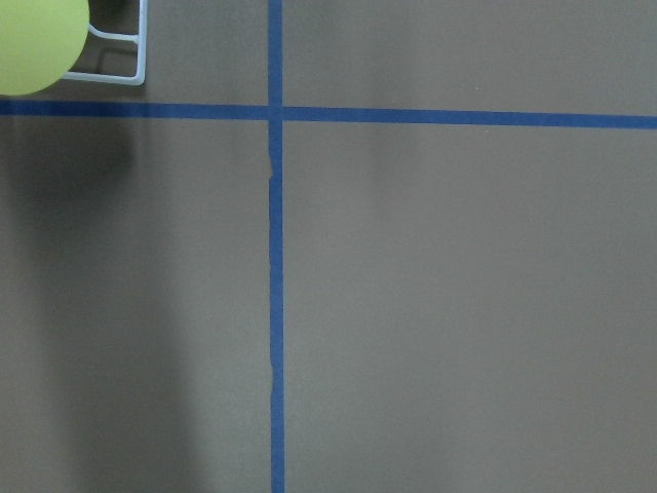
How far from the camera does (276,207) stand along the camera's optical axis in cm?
34.0

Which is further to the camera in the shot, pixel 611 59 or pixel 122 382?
pixel 611 59

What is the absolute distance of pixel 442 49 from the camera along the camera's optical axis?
346 millimetres

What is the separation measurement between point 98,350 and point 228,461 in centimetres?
12.5

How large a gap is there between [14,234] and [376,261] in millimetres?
250

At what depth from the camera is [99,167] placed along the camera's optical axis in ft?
1.057

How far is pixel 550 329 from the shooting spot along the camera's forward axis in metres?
0.378

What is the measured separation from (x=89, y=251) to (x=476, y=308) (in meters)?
0.286

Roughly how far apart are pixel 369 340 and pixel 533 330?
133 millimetres

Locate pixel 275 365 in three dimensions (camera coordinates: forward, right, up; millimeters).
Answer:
(351, -40, -89)

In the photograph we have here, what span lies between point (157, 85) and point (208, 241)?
11.1 cm

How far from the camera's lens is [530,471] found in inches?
15.22

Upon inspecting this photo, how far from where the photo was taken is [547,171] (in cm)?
36.5

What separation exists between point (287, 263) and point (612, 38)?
11.88 inches

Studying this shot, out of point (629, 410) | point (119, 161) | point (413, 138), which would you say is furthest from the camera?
point (629, 410)

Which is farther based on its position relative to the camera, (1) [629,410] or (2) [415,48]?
(1) [629,410]

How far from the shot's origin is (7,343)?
1.065ft

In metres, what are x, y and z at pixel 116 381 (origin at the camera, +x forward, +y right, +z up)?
(0.337, -0.151, -0.097)

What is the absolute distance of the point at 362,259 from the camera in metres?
0.352

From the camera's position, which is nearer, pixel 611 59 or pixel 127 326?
pixel 127 326

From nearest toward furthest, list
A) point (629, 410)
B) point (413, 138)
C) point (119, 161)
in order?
point (119, 161) < point (413, 138) < point (629, 410)

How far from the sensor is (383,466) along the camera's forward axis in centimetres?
36.9

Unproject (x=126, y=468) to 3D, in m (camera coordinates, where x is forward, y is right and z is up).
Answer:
(0.343, -0.147, -0.162)
